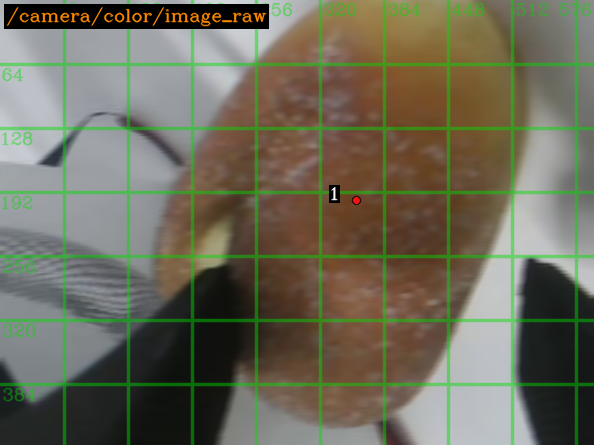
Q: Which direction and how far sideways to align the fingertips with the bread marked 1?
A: That's 3 millimetres to the left.
